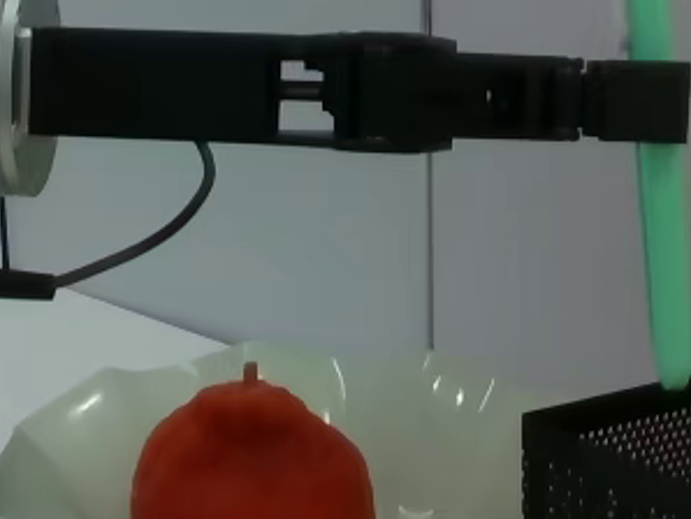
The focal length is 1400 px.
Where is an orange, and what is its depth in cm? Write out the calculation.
Position in the image: (251, 480)
Opposite edges: (134, 468), (368, 479)
Size in pixels = sqrt((368 - 134)**2 + (479 - 468)**2) = 234 px
Physical size ~ 8.2 cm
Depth = focal length * physical size / size in pixels = 1400 * 8.2 / 234 = 49.1 cm
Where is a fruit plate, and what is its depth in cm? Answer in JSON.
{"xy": [75, 480], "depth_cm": 51.9}
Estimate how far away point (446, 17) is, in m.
0.641
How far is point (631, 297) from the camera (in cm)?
58.3
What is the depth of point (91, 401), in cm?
55.1
